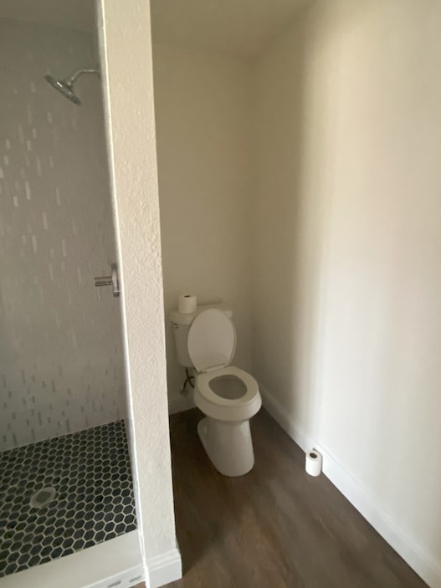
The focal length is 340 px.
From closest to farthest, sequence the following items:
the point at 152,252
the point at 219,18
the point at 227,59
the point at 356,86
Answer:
the point at 152,252, the point at 356,86, the point at 219,18, the point at 227,59

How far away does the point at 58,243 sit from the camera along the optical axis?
186 cm

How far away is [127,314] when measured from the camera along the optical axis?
1.07 m

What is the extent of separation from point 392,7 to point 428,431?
60.7 inches

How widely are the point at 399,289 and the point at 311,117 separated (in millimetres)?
936

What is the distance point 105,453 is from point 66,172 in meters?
1.59

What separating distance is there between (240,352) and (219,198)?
1.12 m

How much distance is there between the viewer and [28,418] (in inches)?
79.5

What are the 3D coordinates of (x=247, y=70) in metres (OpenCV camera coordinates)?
(0.17, -1.42, 2.07)

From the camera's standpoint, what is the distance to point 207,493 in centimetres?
178

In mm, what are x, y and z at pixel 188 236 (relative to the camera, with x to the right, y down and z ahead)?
(-207, -378, 2178)

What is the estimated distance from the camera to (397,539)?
1.48 meters

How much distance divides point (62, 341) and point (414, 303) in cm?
181

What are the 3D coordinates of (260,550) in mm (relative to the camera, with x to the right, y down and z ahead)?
(166, 1066, 1501)

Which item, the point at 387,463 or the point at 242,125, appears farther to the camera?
the point at 242,125

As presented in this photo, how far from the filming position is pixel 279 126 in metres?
1.88

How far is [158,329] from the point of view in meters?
1.12

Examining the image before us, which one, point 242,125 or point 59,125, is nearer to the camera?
point 59,125

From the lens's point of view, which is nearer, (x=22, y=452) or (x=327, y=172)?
(x=327, y=172)

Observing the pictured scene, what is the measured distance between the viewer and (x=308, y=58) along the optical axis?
159 cm

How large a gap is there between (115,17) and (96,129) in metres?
1.05

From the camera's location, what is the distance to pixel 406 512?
1.44m

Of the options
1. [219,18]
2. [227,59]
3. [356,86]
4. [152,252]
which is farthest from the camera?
[227,59]
